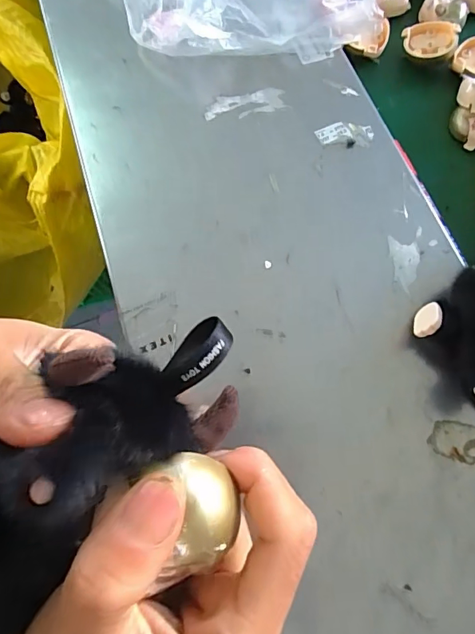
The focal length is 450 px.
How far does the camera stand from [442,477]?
0.914ft

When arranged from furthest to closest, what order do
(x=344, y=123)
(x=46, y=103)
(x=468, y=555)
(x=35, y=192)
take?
(x=46, y=103)
(x=35, y=192)
(x=344, y=123)
(x=468, y=555)

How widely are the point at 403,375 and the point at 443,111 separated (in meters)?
0.255

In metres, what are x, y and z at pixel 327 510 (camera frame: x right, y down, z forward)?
(0.055, 0.110, 0.279)

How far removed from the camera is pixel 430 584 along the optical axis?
0.874 feet

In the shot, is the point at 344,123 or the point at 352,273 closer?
the point at 352,273

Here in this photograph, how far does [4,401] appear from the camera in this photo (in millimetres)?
171

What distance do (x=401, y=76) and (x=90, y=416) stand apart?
0.401 metres

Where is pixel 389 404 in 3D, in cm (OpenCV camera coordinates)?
(9.9, 5.4, 29.0)

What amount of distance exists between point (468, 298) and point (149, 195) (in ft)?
0.795

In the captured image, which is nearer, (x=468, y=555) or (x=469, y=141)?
(x=468, y=555)

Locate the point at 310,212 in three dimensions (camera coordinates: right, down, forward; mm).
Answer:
(56, -80, 327)

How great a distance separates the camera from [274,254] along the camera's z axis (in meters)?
0.320

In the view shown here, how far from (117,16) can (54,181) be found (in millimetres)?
186

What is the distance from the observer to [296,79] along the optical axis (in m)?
0.359

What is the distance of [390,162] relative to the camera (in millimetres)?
333

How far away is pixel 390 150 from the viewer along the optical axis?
0.336m

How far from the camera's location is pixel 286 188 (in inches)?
13.24

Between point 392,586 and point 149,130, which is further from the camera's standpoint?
point 149,130

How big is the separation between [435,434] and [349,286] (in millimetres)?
108

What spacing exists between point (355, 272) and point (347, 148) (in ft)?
0.356

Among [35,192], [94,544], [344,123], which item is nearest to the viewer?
[94,544]

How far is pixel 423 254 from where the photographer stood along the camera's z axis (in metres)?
0.314
